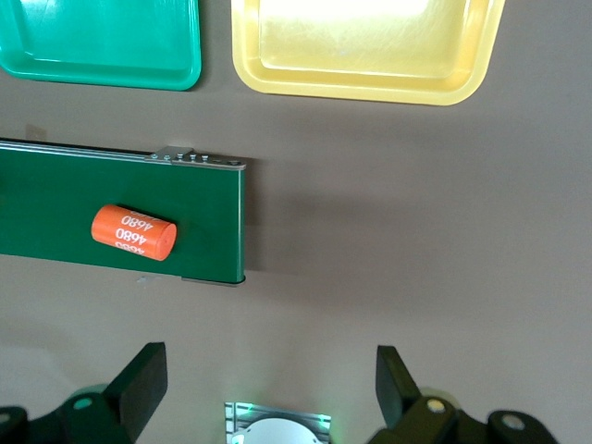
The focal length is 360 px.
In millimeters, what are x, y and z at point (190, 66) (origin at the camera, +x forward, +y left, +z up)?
(406, 123, 180)

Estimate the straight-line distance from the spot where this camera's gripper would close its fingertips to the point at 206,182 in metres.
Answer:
0.283

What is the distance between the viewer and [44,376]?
0.699 metres

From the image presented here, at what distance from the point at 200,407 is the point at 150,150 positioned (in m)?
0.495

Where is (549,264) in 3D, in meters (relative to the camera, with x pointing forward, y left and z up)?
(0.469, -0.333, -0.053)

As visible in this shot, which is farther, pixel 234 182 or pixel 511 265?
pixel 511 265

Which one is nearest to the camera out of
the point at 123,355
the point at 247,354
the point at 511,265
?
the point at 511,265

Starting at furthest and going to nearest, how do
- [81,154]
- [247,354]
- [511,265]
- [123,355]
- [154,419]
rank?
[154,419] → [123,355] → [247,354] → [511,265] → [81,154]

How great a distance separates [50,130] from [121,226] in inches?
7.46

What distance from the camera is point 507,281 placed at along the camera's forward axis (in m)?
0.488

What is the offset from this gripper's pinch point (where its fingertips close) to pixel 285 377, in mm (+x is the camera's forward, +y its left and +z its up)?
(455, 12, -208)

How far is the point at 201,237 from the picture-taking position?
1.446 feet

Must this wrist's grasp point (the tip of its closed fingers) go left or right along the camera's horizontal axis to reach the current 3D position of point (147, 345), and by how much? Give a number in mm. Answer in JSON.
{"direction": "left", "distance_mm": 50}

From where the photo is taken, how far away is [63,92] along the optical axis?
45.2 centimetres

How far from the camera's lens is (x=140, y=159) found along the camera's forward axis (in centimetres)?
41.0

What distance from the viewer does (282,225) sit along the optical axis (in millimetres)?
494

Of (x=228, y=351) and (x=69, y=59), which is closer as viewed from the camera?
(x=69, y=59)

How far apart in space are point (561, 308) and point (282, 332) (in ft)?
1.327

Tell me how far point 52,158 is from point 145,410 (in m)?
0.397

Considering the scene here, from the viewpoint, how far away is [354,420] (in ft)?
2.112

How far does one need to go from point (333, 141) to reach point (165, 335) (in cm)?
43.5

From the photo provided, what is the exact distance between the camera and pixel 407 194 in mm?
453

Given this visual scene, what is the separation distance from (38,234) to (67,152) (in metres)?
0.128

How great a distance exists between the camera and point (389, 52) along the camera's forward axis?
1.273 ft

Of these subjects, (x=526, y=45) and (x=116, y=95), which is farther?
(x=116, y=95)

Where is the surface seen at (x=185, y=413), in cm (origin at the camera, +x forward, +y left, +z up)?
(69.4, 22.1, -37.2)

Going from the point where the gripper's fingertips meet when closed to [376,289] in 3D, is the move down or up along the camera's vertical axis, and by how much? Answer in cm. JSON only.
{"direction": "down", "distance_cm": 3.6}
